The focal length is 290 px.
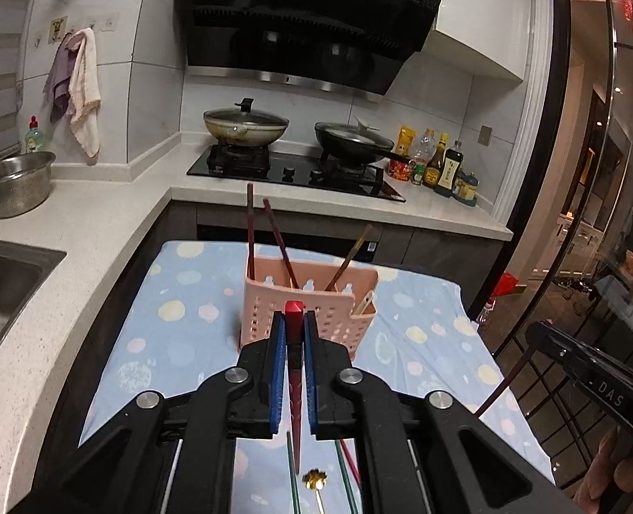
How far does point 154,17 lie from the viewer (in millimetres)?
530

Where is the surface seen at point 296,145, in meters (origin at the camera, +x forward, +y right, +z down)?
(1.283, -0.089, -0.522)

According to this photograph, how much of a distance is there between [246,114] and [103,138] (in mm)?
495

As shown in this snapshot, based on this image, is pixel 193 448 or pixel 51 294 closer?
pixel 193 448

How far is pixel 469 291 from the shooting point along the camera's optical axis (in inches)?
47.71

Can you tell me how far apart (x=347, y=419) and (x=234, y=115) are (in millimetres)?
1007

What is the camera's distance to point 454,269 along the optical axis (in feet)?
3.632

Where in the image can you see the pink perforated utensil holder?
[331,305]

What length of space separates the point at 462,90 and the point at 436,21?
638 mm

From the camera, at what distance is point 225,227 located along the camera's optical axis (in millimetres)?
842

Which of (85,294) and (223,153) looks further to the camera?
(223,153)

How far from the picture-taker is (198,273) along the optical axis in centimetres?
52.9

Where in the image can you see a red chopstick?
(294, 390)

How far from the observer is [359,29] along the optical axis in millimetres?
779

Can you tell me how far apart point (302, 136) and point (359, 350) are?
109.1cm

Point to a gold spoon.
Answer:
(322, 508)

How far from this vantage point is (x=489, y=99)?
1.115m

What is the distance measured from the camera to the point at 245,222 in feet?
2.760

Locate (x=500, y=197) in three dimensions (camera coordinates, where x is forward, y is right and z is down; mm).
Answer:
(1103, 837, -256)

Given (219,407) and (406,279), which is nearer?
(219,407)
